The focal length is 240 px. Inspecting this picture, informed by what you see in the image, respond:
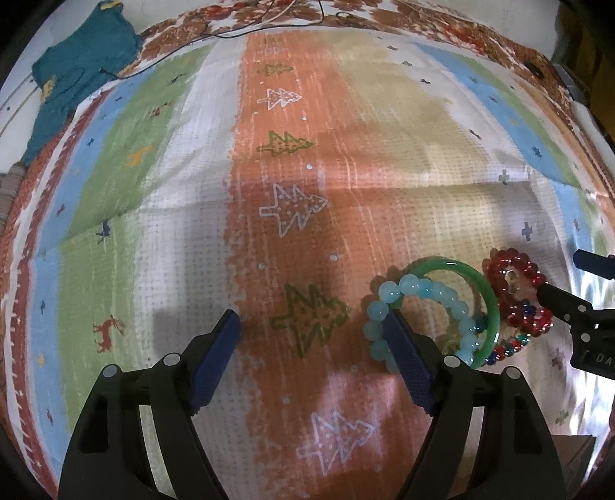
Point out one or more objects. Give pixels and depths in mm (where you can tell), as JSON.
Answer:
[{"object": "light blue bead bracelet", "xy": [408, 286]}, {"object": "small multicoloured bead strand", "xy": [511, 344]}, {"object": "striped cloth", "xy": [292, 173], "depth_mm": 153}, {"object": "green bangle", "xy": [490, 304]}, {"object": "red bead bracelet", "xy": [517, 265]}, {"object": "teal garment", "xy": [77, 77]}]

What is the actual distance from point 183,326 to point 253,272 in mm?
51

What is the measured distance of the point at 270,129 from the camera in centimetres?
17.3

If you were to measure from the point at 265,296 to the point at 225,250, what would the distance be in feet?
0.120

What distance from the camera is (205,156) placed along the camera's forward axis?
160 millimetres

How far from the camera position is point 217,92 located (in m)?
0.199

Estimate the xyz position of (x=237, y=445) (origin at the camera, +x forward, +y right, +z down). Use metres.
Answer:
(0.087, -0.038, 0.098)

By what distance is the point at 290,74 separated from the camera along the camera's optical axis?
0.209m

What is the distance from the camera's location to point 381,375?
0.356 ft

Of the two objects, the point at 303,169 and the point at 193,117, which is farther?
the point at 193,117

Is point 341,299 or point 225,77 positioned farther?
point 225,77

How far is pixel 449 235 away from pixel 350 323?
89 mm

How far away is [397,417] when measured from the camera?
9.9 cm

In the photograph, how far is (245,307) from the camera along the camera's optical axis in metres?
0.119

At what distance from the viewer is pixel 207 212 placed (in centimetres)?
13.9

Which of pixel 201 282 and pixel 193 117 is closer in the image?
pixel 201 282

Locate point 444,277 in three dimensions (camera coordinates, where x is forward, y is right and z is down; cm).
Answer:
(12.9, 8.1, 1.5)

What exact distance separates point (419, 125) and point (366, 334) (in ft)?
0.608
